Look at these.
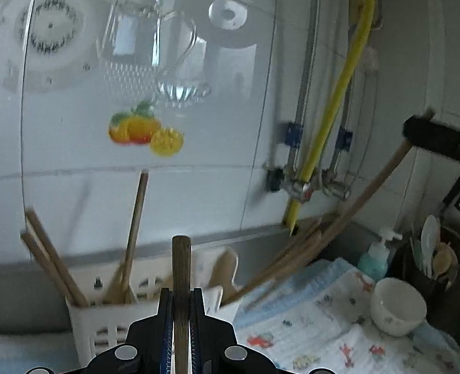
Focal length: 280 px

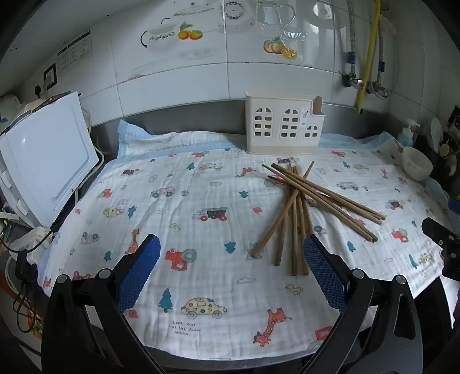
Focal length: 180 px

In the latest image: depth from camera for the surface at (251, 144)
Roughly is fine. 16 in
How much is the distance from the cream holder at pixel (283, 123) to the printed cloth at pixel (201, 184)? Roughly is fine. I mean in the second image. 9 in
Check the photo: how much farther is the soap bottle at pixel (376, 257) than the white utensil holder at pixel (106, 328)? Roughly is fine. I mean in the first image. 12 in
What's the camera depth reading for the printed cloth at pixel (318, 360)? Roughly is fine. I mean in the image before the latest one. 14 in
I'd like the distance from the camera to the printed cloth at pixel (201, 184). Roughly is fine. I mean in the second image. 13 in
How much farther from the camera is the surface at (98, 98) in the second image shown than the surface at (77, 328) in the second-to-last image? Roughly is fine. 7 in
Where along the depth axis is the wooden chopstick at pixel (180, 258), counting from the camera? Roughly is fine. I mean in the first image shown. 4 in
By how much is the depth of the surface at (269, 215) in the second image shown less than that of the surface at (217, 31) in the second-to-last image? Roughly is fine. 3 in
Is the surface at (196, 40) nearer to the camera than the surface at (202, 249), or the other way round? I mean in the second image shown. the surface at (202, 249)
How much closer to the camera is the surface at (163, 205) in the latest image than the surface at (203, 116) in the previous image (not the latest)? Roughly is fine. 3 in
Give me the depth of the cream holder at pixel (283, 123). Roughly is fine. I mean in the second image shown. 14 in
